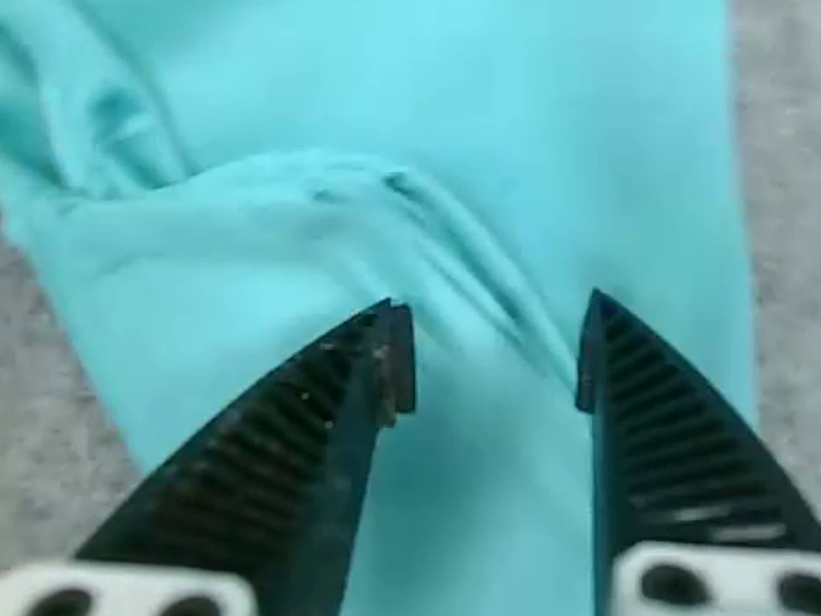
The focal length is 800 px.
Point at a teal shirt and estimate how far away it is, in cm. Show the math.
Location: (428, 16)
Opposite edges: (4, 229), (743, 229)
Apparent size = 743 - 4 = 739 px
Actual size ≈ 12.9 cm
Depth = focal length × actual size / apparent size = 800 × 12.9 / 739 = 14.0 cm
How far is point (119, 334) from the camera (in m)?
0.14
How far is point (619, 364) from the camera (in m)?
0.11
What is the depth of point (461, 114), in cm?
13.8
